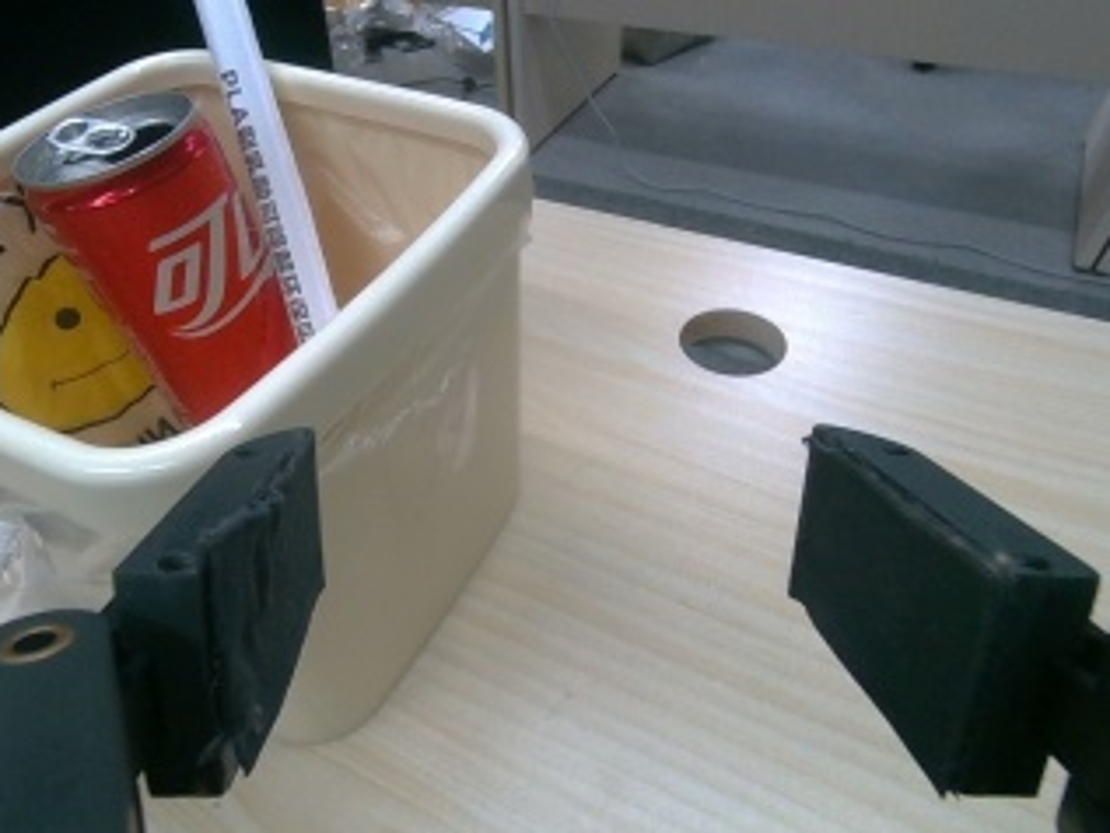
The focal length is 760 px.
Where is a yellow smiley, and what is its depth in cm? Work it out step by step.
Pixel: (71, 358)
Edge pixels: (11, 304), (101, 421)
Size in pixels = √((101 - 11)² + (421 - 304)²) = 148 px
Real size ≈ 5.5 cm
Distance from the camera = focal length · real size / size in pixels = 760 · 5.5 / 148 = 28.2 cm
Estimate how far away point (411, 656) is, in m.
0.26
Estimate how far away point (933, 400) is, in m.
0.33
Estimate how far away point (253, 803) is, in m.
0.24
